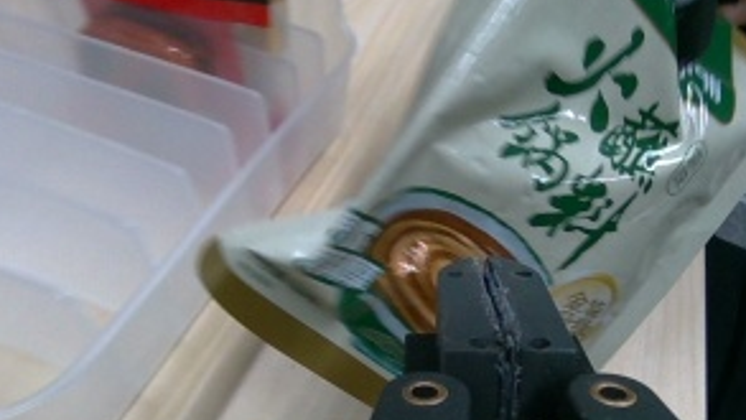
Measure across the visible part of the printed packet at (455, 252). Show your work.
Actual span ≈ 12.7 cm
Endpoints: (334, 380), (676, 22)
Apparent span = sqrt((676 - 334)^2 + (380 - 22)^2) = 495 px
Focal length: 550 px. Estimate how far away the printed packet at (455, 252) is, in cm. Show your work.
Depth = focal length * actual span / apparent span = 550 * 12.7 / 495 = 14.1 cm
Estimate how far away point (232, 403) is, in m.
0.199
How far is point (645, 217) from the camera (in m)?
0.150
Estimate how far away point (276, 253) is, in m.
0.123
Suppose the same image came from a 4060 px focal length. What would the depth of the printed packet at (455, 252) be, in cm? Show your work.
Depth = focal length * actual span / apparent span = 4060 * 12.7 / 495 = 104.2 cm
